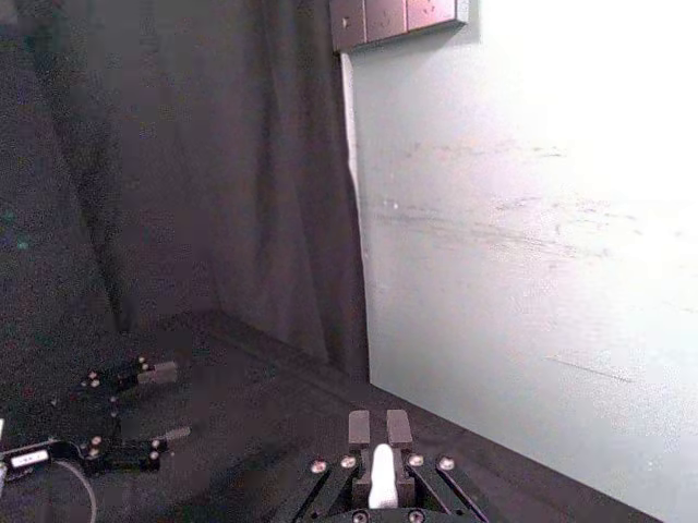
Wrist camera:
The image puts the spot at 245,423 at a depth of fifty-one centimetres.
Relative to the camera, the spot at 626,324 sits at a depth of sixty-two centimetres.
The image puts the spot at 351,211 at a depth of eighty-nine centimetres.
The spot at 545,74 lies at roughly sixty centimetres from the camera.
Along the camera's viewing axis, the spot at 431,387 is ninety-one centimetres out.
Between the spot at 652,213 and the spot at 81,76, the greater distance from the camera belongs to the spot at 81,76.
